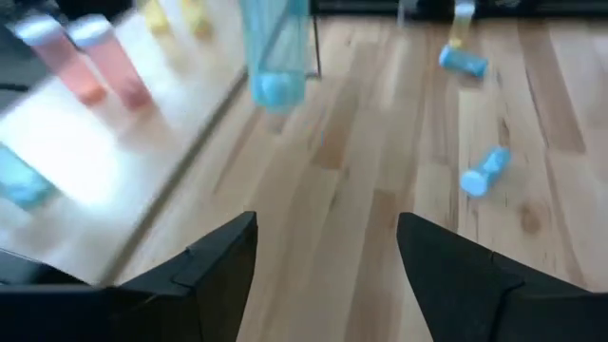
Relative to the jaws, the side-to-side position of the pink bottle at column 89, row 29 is 15.8 cm to the left.
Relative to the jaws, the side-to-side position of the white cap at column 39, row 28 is 20.4 cm to the left.
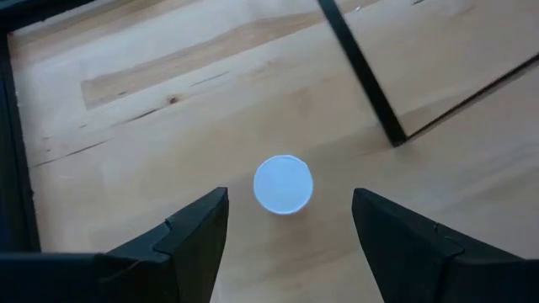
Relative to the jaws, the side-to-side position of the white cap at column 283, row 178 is 0.5 cm to the left.
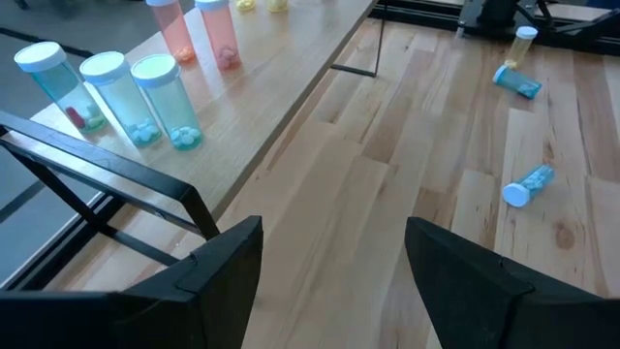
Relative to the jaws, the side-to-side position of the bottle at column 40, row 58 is 18.3 cm to the left.
